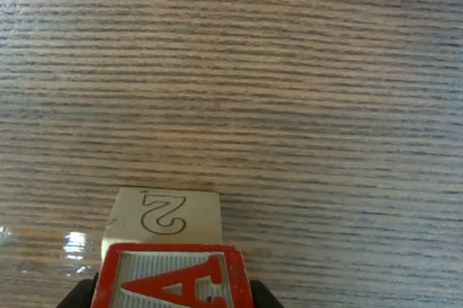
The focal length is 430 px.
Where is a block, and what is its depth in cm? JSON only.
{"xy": [171, 304], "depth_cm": 7.7}
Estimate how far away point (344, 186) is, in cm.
12.8
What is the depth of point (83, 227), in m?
0.138
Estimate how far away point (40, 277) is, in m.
0.147
